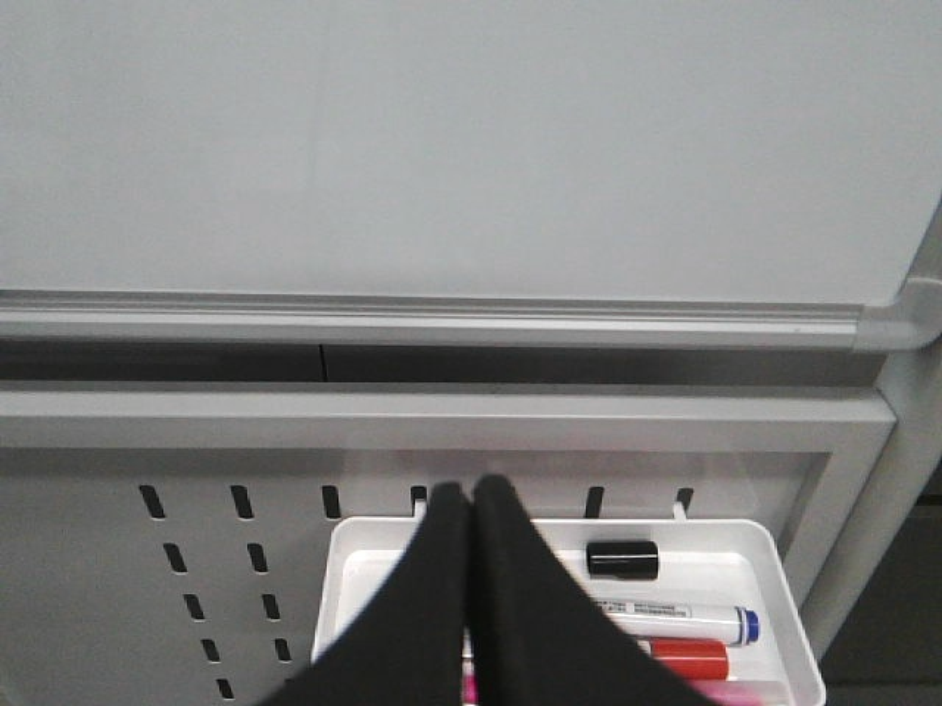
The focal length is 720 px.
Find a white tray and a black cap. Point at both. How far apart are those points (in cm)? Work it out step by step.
White tray: at (736, 542), depth ~ 34.3 cm
Black cap: at (623, 558), depth ~ 33.9 cm
Gap in the image plane ~ 5.5 cm
Depth gap = 34.3 - 33.9 = 0.4 cm
Distance = sqrt(gap in the image plane**2 + depth gap**2) = sqrt(5.5**2 + 0.4**2) = 5.5 cm
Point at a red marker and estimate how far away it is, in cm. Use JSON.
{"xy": [685, 656], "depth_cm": 30.8}
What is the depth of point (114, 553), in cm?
36.6
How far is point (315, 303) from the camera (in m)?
0.279
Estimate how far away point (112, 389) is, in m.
0.293
